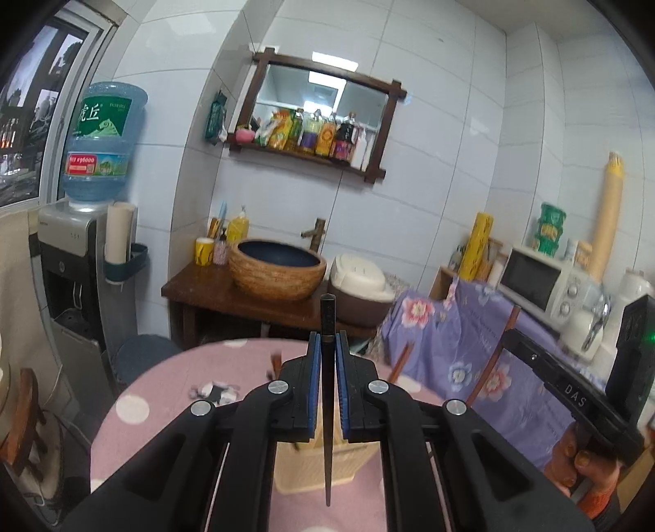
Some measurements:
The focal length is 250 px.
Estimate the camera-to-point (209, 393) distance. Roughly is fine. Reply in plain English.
Looking through the camera, point (209, 393) is about 17 in away.

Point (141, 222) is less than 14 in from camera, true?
no

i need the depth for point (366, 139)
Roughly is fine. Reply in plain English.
In camera coordinates, point (366, 139) has a depth of 42 in.

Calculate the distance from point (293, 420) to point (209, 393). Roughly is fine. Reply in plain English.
Going straight from point (293, 420) to point (209, 393) covers 18 in.

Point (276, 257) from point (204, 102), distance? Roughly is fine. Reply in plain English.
The real-world distance between point (276, 257) and point (204, 102) is approximately 28 in.

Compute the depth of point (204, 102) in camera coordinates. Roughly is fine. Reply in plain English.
From the viewpoint of this photo, point (204, 102) is 25 in away.

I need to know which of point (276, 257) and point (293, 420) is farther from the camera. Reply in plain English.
In this photo, of point (276, 257) and point (293, 420), the more distant one is point (276, 257).

